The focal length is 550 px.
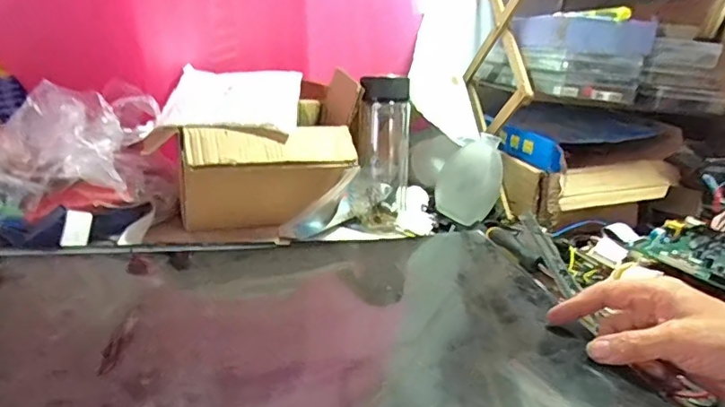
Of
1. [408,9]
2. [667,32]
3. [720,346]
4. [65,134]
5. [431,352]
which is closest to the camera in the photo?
[720,346]

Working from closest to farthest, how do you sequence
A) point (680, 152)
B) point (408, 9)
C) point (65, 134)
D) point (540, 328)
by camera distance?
point (540, 328) < point (65, 134) < point (680, 152) < point (408, 9)

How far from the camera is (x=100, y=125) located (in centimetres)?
60.3

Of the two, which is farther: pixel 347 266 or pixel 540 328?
pixel 347 266

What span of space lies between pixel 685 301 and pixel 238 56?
0.67 meters

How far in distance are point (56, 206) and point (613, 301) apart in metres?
0.58

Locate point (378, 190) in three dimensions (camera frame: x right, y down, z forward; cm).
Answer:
(2.3, -1.9, 80.4)

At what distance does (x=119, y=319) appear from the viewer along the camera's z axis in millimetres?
459

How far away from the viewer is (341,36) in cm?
87.2

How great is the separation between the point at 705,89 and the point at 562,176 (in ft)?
0.73

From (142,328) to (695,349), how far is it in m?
0.41

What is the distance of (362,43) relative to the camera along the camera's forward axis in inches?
34.62

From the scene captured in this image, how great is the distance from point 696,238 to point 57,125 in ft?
2.42

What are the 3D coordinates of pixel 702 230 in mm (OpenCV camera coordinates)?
(415, 33, 667)

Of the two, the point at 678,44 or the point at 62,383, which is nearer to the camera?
the point at 62,383

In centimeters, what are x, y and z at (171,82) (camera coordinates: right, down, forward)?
(-27.4, -17.5, 78.4)

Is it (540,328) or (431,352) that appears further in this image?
(431,352)

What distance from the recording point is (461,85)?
0.88 meters

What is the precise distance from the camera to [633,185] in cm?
75.4

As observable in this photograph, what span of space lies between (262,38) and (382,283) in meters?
0.41

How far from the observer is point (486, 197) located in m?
0.79

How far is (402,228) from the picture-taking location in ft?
2.52

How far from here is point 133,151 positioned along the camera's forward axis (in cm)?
69.8
